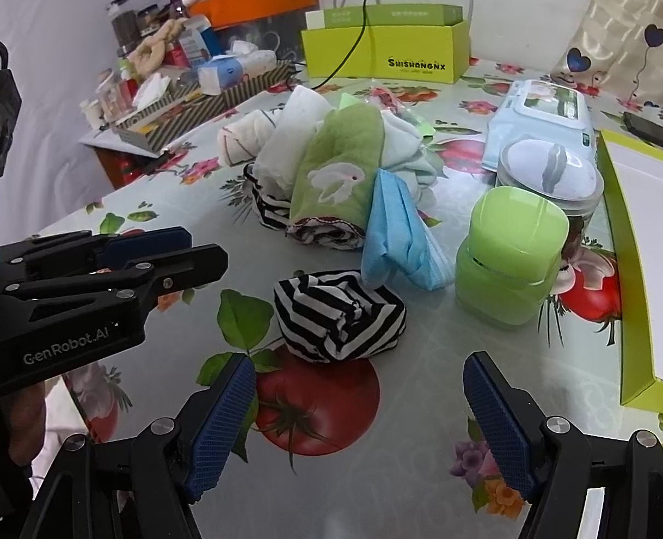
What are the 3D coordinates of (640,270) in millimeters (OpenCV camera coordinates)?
(174, 1, 129)

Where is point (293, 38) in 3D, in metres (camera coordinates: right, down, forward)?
(-0.099, -0.537, 0.647)

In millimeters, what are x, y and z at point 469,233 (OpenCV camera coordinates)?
(65, -17, 148)

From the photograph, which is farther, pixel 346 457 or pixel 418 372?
pixel 418 372

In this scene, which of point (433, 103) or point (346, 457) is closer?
point (346, 457)

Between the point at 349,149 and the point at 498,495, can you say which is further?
the point at 349,149

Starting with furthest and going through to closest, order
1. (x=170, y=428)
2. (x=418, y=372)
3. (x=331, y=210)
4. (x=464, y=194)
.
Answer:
(x=464, y=194) > (x=331, y=210) > (x=418, y=372) > (x=170, y=428)

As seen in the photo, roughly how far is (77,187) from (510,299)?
1.257m

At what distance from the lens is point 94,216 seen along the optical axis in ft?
1.095

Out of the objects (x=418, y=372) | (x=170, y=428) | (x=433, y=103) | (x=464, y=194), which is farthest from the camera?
(x=433, y=103)

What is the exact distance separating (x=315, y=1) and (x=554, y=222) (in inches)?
30.67

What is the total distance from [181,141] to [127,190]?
4.83 inches

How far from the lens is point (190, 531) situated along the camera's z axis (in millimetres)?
45

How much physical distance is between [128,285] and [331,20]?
0.543 meters

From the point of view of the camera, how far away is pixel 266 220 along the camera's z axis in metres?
0.262

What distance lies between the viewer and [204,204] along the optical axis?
306 mm

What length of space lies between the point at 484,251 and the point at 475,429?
8.4 cm

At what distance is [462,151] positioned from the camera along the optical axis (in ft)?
0.962

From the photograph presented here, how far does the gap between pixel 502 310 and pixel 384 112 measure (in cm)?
18.4

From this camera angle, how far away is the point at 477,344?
165 mm

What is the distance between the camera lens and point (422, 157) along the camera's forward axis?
23.9 cm

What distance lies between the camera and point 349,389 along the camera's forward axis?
162 mm

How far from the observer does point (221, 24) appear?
57.8 cm
